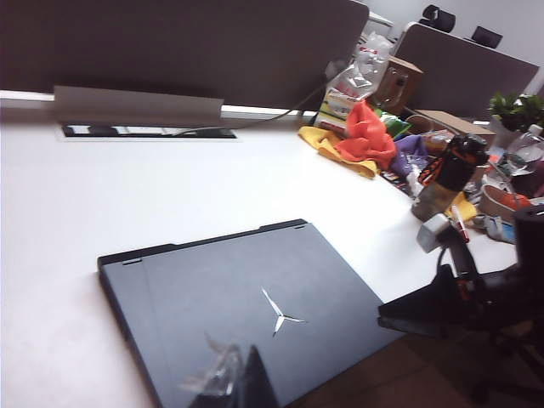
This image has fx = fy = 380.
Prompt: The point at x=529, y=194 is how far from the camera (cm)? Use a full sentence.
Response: Measured from the camera, the point at x=529, y=194 is 127.0 cm away.

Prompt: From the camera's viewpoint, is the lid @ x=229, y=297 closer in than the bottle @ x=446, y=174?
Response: yes

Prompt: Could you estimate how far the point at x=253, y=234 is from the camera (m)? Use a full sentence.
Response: The distance from the camera to the point at x=253, y=234 is 0.627 m.

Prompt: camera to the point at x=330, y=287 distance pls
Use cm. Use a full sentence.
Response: The point at x=330, y=287 appears at a camera distance of 59.0 cm.

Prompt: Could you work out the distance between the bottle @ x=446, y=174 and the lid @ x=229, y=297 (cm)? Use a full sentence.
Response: distance from the bottle @ x=446, y=174 to the lid @ x=229, y=297 is roughly 61.0 cm

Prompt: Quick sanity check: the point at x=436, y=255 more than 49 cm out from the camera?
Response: yes

